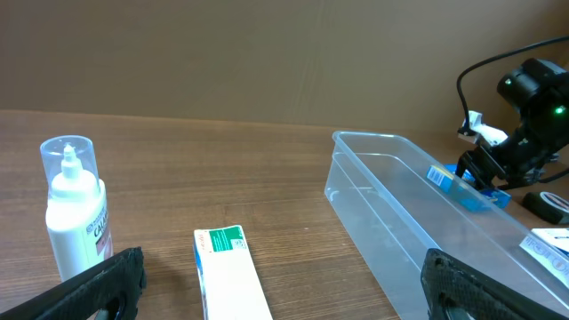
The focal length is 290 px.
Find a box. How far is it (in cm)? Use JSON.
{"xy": [404, 218], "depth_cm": 27.3}
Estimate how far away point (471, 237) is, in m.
0.347
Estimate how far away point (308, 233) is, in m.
0.366
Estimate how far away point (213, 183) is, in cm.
41.7
